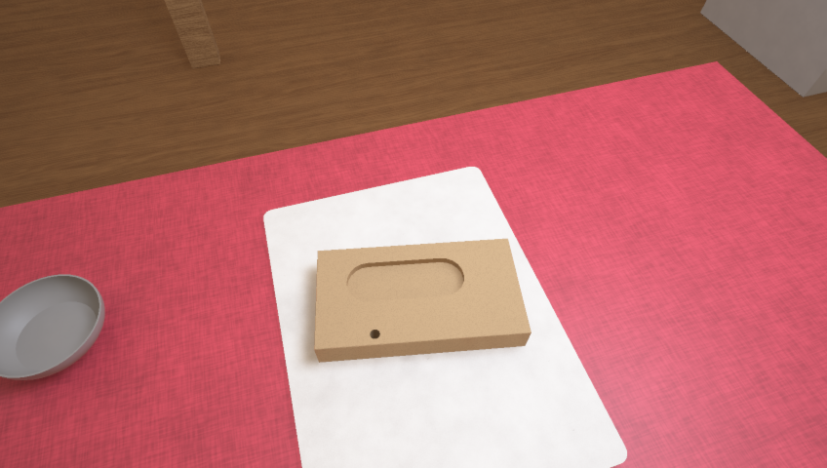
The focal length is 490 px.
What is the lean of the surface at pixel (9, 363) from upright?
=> ~46 deg
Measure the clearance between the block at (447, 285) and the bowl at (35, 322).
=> ~7.8in
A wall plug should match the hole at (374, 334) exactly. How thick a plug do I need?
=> ~0.4in
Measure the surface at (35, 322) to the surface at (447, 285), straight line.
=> ~15.8in
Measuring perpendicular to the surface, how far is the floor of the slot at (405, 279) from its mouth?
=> ~0.3in
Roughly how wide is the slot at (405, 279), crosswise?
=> ~1.7in
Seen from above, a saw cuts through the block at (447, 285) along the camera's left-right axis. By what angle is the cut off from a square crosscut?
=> ~84 deg
